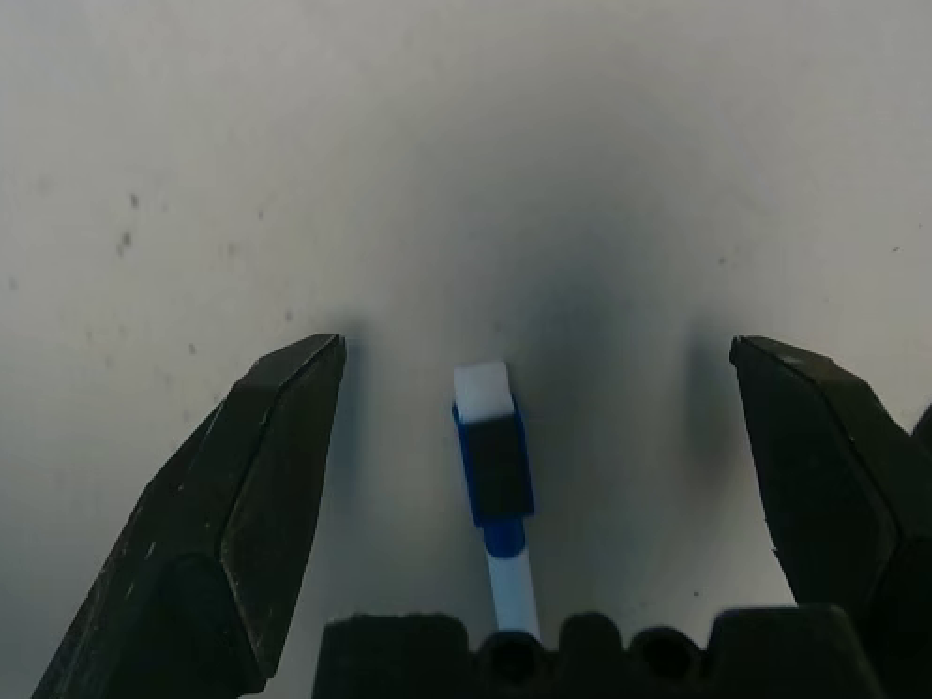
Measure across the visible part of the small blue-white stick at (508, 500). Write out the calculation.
Real size: about 1.3 cm
Endpoints: (471, 508), (532, 496)
Apparent size = sqrt((532 - 471)^2 + (508 - 496)^2) = 62 px
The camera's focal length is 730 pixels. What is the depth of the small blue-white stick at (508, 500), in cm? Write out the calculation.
Depth = focal length * real size / apparent size = 730 * 1.3 / 62 = 15.3 cm
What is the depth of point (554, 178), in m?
0.141
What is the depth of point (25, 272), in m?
0.135
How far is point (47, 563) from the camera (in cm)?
15.5
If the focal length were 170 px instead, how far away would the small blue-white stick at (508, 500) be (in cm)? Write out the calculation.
Depth = focal length * real size / apparent size = 170 * 1.3 / 62 = 3.6 cm
